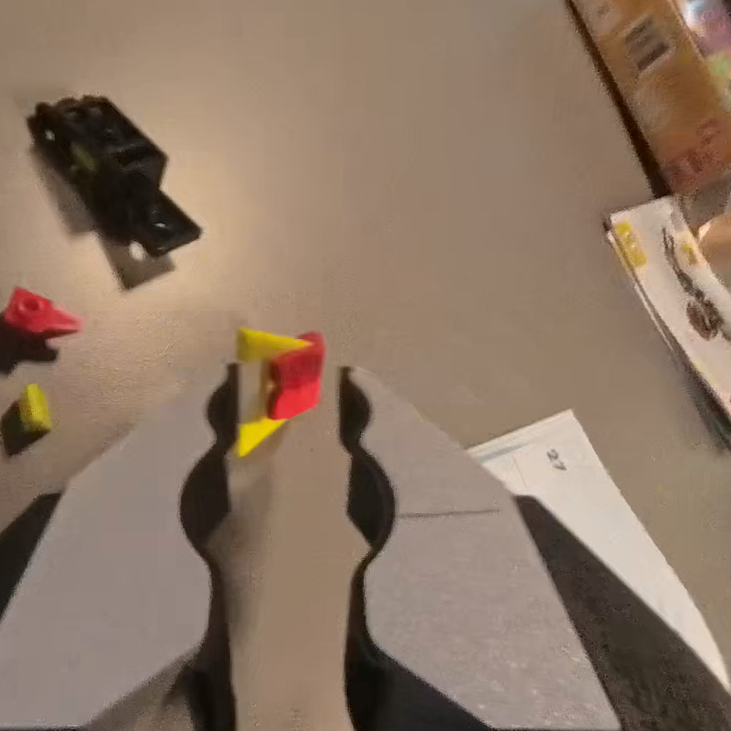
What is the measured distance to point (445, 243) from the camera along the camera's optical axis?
0.829 ft

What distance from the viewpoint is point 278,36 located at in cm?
23.3

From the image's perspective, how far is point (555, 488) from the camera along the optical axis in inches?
9.10

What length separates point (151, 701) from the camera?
0.200ft

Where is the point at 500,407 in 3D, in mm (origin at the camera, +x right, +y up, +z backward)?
(46, -17, -236)

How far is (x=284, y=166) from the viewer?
0.683ft

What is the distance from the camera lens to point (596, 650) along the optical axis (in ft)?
0.237

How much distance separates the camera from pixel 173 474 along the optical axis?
0.311 feet

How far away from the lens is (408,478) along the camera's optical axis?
0.099 m

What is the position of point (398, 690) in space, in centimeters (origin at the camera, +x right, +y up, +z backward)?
(0.3, -3.6, -6.7)

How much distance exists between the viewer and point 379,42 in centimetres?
27.7
